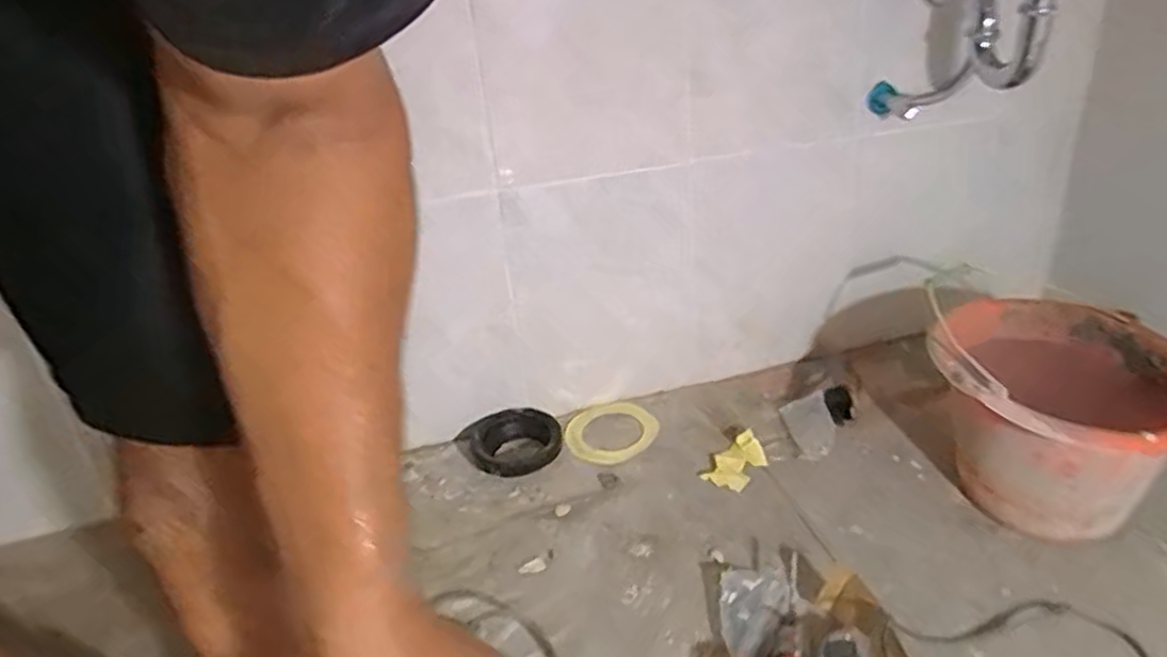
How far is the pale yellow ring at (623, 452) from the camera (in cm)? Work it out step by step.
Endpoints: (566, 445), (659, 422)
True span ≈ 13.2 cm
Span in the image = sqrt((659 - 566)^2 + (445 - 422)^2) = 96 px
Focal length ≈ 740 px
Depth = focal length * true span / span in the image = 740 * 13.2 / 96 = 101.8 cm
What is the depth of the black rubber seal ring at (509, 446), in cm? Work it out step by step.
Endpoints: (466, 458), (561, 426)
True span ≈ 13.3 cm
Span in the image = sqrt((561 - 466)^2 + (458 - 426)^2) = 100 px
Depth = focal length * true span / span in the image = 740 * 13.3 / 100 = 98.4 cm
